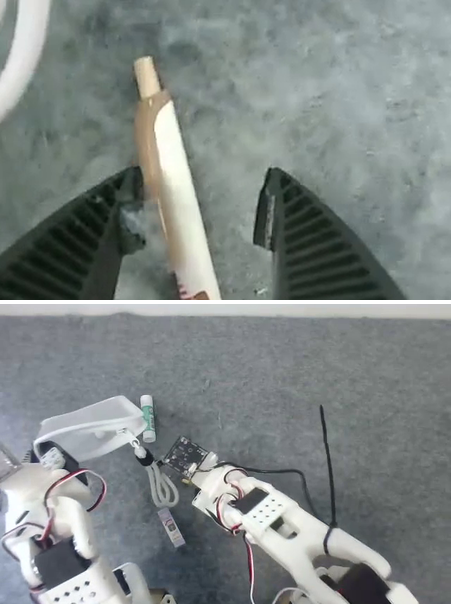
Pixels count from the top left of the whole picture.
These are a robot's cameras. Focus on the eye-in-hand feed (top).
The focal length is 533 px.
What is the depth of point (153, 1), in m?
0.166
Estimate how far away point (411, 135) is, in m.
0.173
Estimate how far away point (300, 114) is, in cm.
16.7
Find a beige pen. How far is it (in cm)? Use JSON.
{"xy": [169, 161], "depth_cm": 15.2}
